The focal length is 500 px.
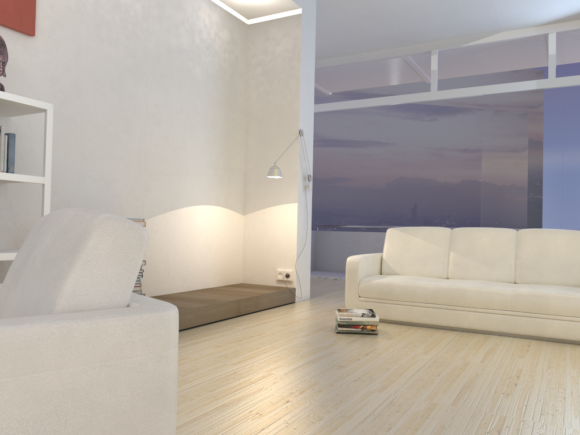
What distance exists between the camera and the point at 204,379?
2.65 meters

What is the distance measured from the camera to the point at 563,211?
21.4ft

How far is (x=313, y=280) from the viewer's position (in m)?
7.94

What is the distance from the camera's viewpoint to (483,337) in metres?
3.89

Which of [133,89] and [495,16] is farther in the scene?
[495,16]

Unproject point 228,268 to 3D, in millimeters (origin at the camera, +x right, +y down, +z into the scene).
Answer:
(-683, 570, 5582)

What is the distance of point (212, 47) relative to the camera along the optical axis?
5.30 m

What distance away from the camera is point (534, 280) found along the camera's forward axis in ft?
14.1

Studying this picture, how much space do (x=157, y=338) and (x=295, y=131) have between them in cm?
438

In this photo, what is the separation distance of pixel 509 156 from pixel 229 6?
4.18 meters

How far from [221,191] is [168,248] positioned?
3.26ft

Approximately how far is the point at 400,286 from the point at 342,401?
209cm

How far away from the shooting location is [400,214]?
1249 centimetres

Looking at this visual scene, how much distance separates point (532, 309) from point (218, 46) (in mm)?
3960

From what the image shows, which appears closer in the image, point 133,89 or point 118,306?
point 118,306

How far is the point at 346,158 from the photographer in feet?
40.2

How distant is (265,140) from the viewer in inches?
225

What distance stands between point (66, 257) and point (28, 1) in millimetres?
2859

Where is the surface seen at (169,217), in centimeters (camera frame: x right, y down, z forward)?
(-114, 0, 475)

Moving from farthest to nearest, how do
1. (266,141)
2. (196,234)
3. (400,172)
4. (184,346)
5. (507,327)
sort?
(400,172)
(266,141)
(196,234)
(507,327)
(184,346)

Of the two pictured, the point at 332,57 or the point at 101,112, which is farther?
the point at 332,57

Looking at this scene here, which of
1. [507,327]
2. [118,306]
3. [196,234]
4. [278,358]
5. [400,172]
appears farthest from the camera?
[400,172]

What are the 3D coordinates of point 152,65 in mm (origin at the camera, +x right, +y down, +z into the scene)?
(-1245, -1373, 4534)
